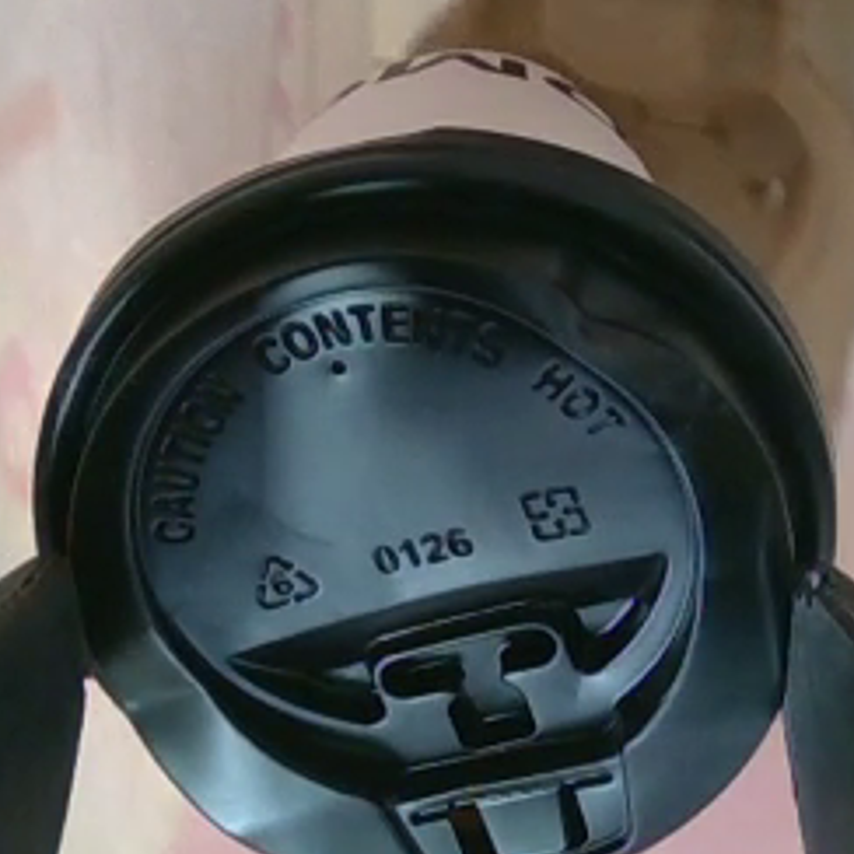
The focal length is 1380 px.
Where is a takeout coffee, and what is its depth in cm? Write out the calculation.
Position in the image: (425, 495)
Endpoints: (215, 189), (678, 826)
Apparent span = sqrt((678 - 215)^2 + (826 - 189)^2) = 787 px
Physical span ≈ 8.5 cm
Distance from the camera = focal length * physical span / apparent span = 1380 * 8.5 / 787 = 14.9 cm
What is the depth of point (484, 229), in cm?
13.1
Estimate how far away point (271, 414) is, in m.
0.137
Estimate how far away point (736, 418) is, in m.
0.136
